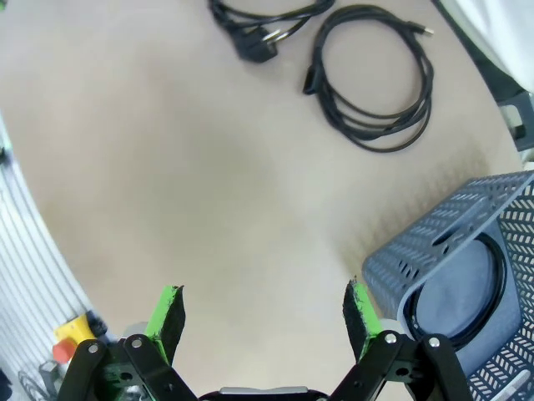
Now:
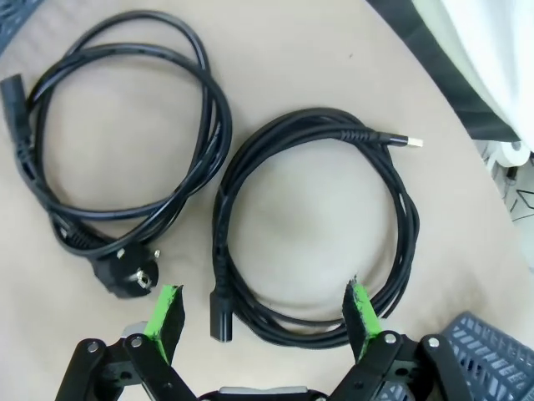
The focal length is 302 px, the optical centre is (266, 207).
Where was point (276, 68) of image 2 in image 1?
out of view
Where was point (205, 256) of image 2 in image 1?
[304, 60]
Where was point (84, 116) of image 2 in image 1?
out of view
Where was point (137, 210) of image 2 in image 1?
[276, 17]
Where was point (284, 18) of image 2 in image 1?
out of view
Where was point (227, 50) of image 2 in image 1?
out of view
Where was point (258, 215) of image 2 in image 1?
[339, 47]
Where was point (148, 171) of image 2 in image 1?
[282, 12]
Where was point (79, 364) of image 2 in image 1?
on the gripper
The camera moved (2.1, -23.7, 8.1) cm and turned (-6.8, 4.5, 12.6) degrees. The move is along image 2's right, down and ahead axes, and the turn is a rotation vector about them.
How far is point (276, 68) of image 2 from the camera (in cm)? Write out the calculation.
Match in image 1: out of view, so can't triangulate
Depth by eye: about 18.9 cm
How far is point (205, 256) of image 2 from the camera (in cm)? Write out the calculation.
Match in image 1: (304, 60)
Lens distortion: too large to triangulate
Depth by eye: about 20.7 cm
